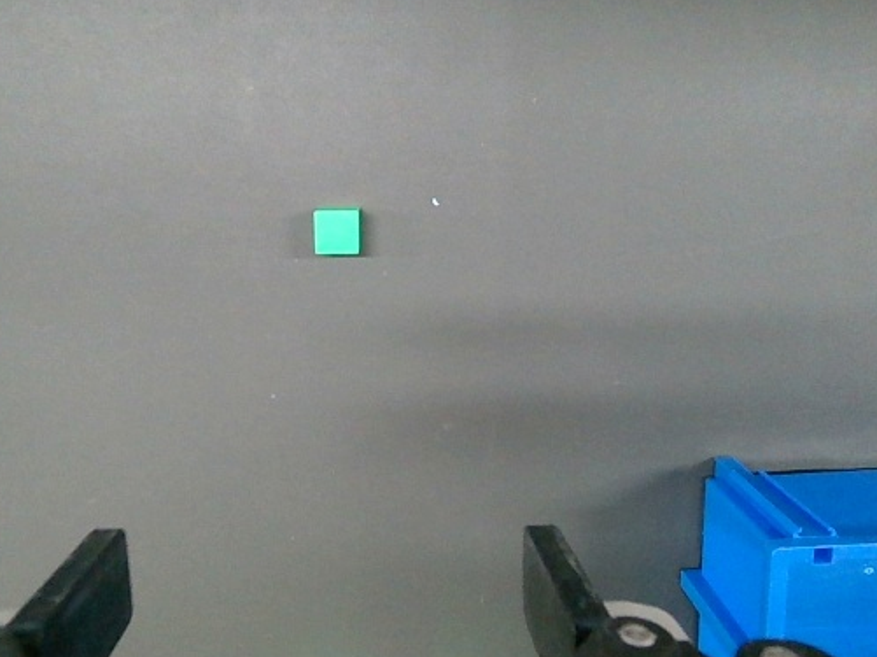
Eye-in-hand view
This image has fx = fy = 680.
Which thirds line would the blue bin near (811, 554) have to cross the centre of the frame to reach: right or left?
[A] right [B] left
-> B
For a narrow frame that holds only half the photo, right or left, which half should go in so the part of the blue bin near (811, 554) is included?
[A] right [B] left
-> A
